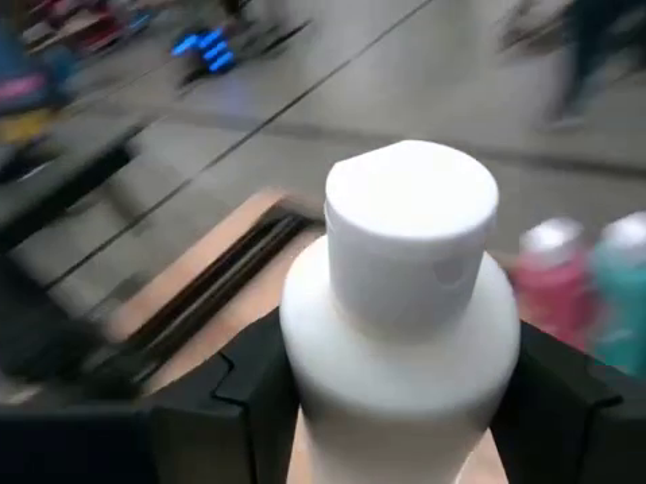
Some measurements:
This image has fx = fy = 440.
depth to the spot at (559,437): 6.5 cm
closest between the spot at (300,53) and the white bottle at (402,316): The white bottle at (402,316)
sensor-to-spot at (31,289) distance: 51.1 cm
camera range to the spot at (278,127): 324.0 cm
the spot at (567,247) distance to camera: 30.4 cm
